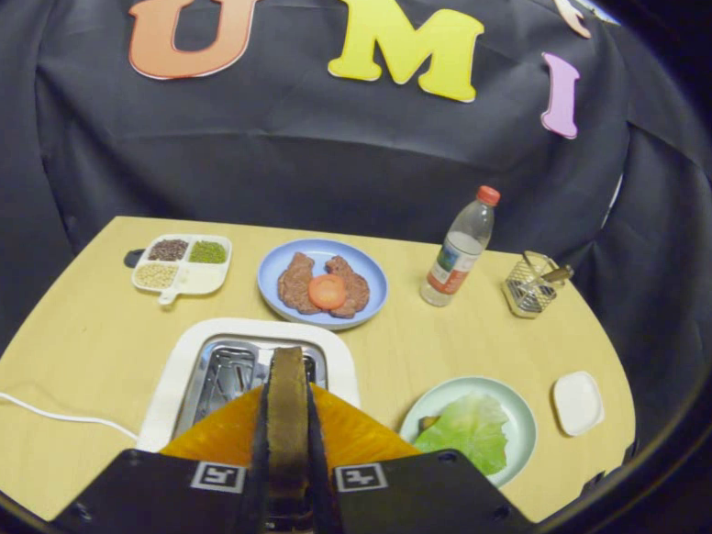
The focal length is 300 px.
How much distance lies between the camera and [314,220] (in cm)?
71.3

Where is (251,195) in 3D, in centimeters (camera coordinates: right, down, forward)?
(-23.5, -18.9, 63.2)

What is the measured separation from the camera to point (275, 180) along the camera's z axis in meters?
0.624

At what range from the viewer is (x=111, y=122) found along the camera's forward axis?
1.330 feet

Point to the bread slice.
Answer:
(287, 410)

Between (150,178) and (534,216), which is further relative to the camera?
(534,216)

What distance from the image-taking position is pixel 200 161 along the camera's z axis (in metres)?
0.546

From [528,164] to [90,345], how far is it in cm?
108.8

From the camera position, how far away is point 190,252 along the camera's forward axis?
1.405 feet

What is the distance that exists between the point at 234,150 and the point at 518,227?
87.7cm

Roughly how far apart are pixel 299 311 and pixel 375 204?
0.422m

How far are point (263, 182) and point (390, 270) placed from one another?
35.7 centimetres

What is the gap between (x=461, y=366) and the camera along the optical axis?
0.397 m

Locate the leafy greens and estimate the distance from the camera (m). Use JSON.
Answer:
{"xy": [472, 431], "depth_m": 0.276}

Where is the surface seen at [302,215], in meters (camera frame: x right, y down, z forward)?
(-0.127, -0.144, 0.696)

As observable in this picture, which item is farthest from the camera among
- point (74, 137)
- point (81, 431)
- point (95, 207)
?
point (95, 207)

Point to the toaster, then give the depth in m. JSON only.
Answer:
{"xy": [173, 387], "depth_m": 0.133}

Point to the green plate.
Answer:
(517, 410)

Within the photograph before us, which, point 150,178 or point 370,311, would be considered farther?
point 150,178

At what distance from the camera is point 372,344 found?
400 mm

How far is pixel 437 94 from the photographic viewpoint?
563 mm
